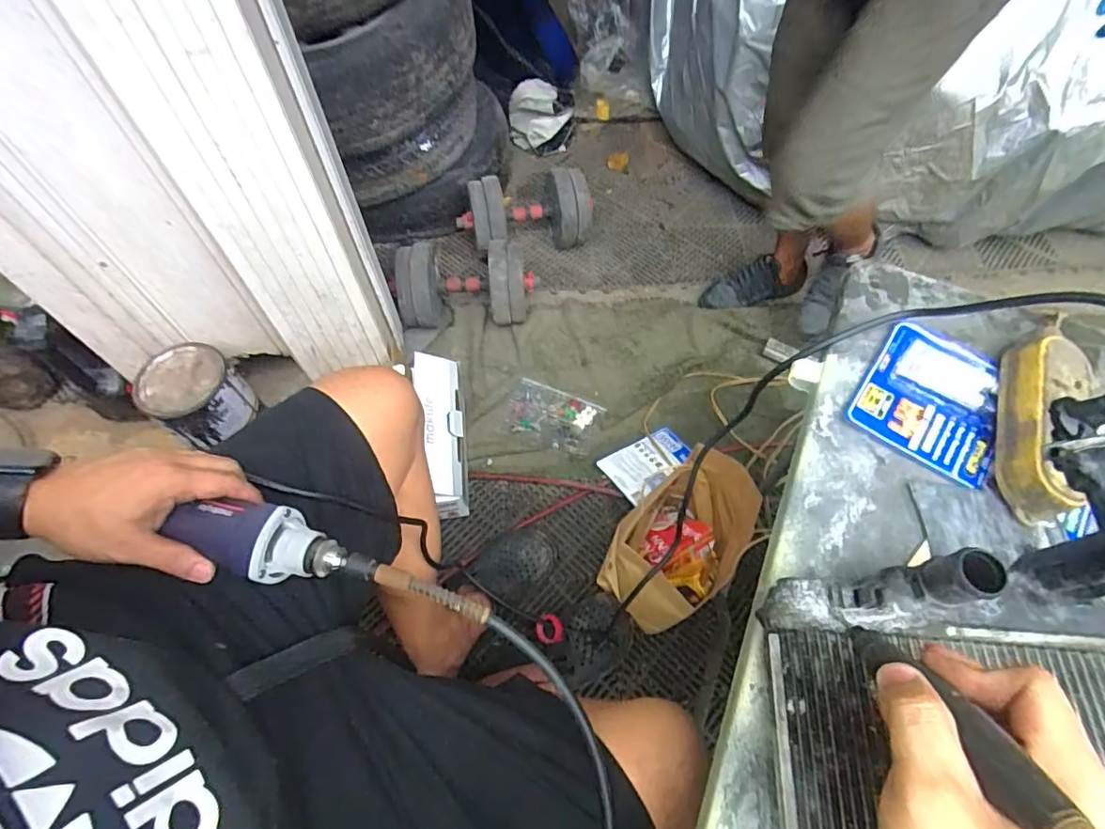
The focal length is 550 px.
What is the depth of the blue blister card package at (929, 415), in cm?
47.8
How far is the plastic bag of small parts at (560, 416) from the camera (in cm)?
117.5
